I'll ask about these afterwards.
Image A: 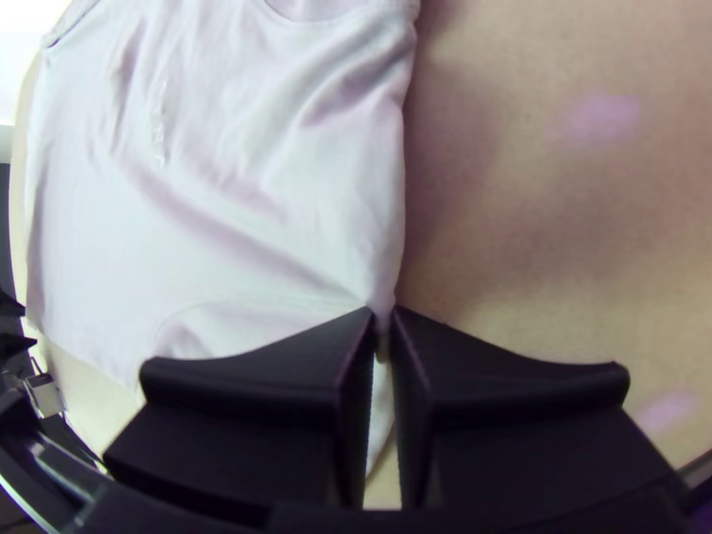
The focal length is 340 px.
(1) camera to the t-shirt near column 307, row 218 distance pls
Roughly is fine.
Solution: Its depth is about 131 mm.
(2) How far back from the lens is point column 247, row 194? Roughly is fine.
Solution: I'd estimate 147 mm.
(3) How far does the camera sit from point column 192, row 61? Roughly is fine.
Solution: Somewhere near 156 mm.
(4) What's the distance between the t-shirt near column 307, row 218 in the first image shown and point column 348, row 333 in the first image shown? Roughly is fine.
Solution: Around 65 mm.
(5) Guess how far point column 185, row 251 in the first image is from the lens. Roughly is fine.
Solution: The camera is 172 mm from point column 185, row 251 in the first image.
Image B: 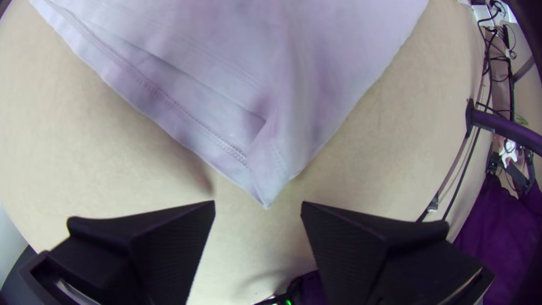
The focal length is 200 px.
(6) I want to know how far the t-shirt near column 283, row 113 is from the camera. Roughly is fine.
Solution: The t-shirt near column 283, row 113 sits about 111 mm away.
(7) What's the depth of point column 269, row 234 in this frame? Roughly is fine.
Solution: I'd estimate 140 mm.
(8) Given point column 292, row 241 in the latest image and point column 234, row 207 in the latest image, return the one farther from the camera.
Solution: Point column 292, row 241 in the latest image, by depth.
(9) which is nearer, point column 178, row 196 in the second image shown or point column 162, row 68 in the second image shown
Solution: That's point column 162, row 68 in the second image shown.
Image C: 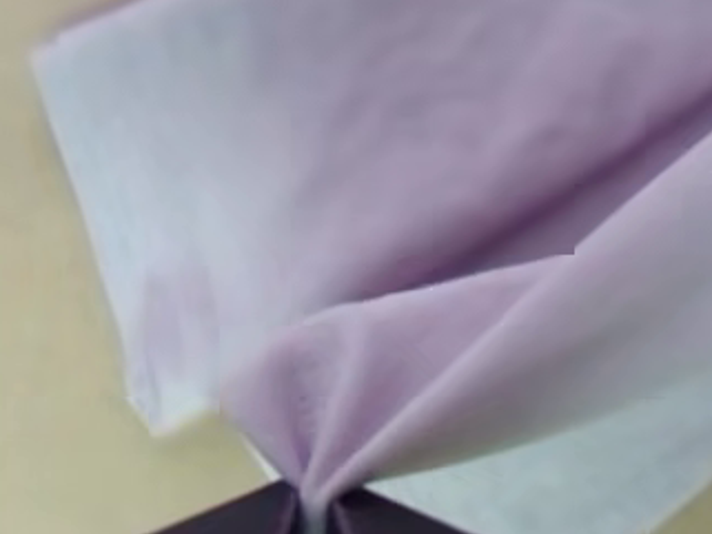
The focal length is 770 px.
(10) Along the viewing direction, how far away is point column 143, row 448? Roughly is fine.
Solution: That's 204 mm.
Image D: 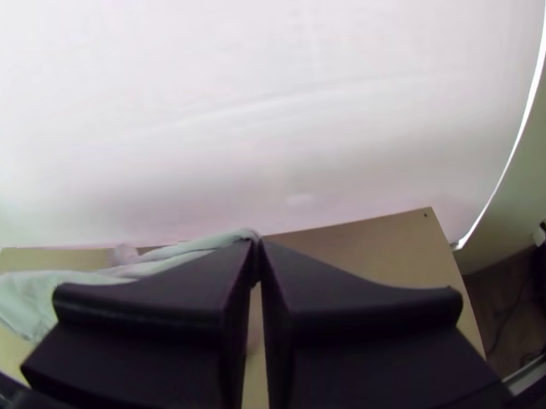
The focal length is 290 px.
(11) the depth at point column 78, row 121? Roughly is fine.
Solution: The depth is 363 mm.
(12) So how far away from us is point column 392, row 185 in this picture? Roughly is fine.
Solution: Around 519 mm.
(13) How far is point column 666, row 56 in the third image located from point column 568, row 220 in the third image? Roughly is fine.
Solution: Straight line: 69 mm.
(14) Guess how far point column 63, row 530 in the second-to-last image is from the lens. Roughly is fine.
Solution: 197 mm.
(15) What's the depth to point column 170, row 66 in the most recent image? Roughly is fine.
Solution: Close to 322 mm.
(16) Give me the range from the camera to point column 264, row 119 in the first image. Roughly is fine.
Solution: The camera is 141 mm from point column 264, row 119 in the first image.
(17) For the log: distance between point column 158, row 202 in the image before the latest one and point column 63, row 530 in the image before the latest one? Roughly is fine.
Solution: That's roughly 100 mm.
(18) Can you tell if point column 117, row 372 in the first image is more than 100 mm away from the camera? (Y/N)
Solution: Y
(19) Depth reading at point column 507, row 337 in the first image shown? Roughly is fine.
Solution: Close to 117 mm.
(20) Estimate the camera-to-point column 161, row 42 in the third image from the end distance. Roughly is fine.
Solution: The camera is 87 mm from point column 161, row 42 in the third image from the end.
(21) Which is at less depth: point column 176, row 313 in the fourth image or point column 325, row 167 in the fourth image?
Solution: Point column 176, row 313 in the fourth image is the nearer one.
